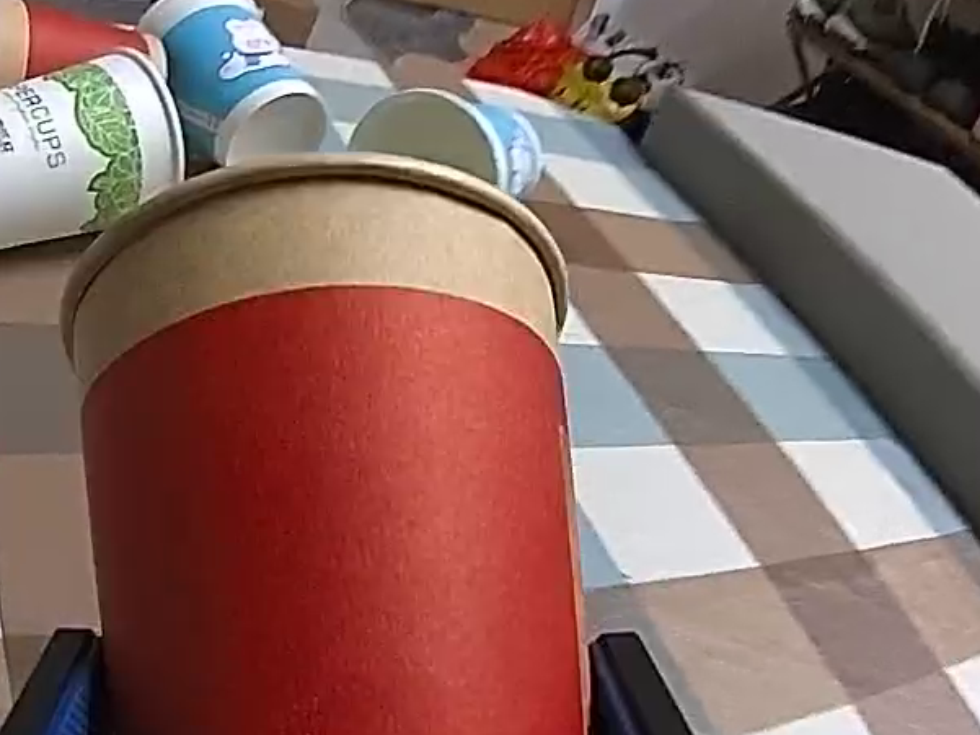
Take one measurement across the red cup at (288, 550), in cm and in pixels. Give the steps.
Actual span ≈ 5.5 cm
Edge pixels: (96, 570), (574, 521)
Span in the image = √((574 - 96)² + (570 - 521)²) = 481 px
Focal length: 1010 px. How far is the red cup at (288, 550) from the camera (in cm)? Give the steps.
Depth = focal length · actual span / span in the image = 1010 · 5.5 / 481 = 11.5 cm
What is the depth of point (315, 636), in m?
0.095
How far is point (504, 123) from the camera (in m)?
0.436
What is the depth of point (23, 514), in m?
0.259
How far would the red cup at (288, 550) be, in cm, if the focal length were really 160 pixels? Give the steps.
Depth = focal length · actual span / span in the image = 160 · 5.5 / 481 = 1.8 cm
